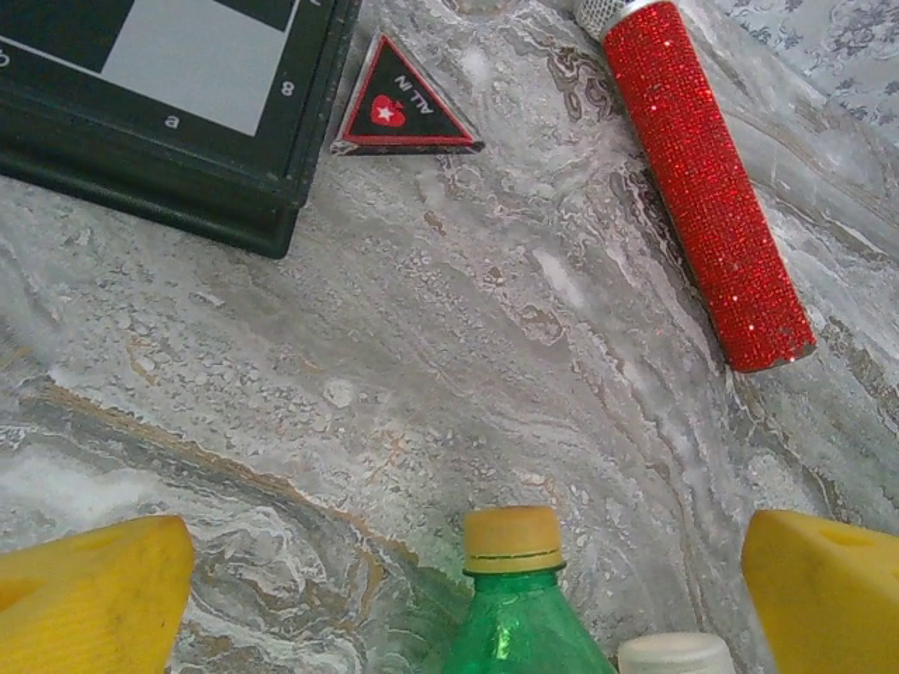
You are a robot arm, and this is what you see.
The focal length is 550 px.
Scanning this photo from bottom to top, which of the small triangular card at <401, 113> or the yellow cap at <513, 539> do you reach last?
=> The small triangular card.
Sweeping a ruler's edge top-to-bottom across the picture, which object does it meet first, the yellow cap at <513, 539> or the small triangular card at <401, 113>?
=> The small triangular card.
